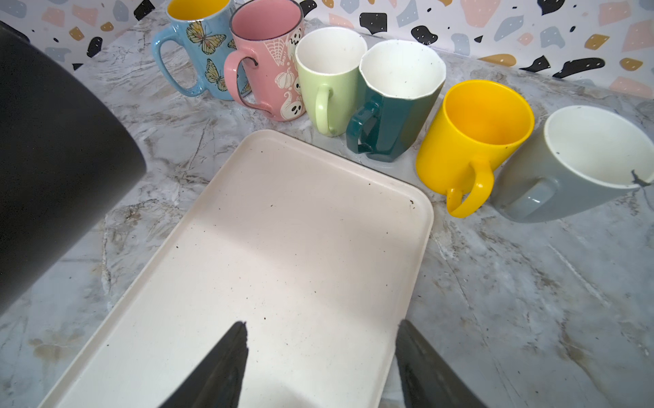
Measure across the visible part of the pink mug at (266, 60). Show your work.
Actual span ≈ 7.8 cm
Endpoints: (225, 61), (294, 60)
Apparent span = sqrt((294 - 225)^2 + (61 - 60)^2) = 69 px
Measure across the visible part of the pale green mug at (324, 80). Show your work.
Actual span ≈ 12.6 cm
Endpoints: (316, 128), (335, 27)
Apparent span = sqrt((335 - 316)^2 + (128 - 27)^2) = 103 px
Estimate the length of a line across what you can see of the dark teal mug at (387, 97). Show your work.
Actual span ≈ 7.5 cm
Endpoints: (358, 86), (428, 113)
Apparent span = sqrt((428 - 358)^2 + (113 - 86)^2) = 75 px
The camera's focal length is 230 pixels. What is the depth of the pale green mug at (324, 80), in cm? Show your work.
Distance = focal length * actual span / apparent span = 230 * 12.6 / 103 = 28.1 cm
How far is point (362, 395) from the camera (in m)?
0.206
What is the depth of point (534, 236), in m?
0.263
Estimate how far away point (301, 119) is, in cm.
35.9
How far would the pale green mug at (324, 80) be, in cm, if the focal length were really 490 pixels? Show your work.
Distance = focal length * actual span / apparent span = 490 * 12.6 / 103 = 59.9 cm
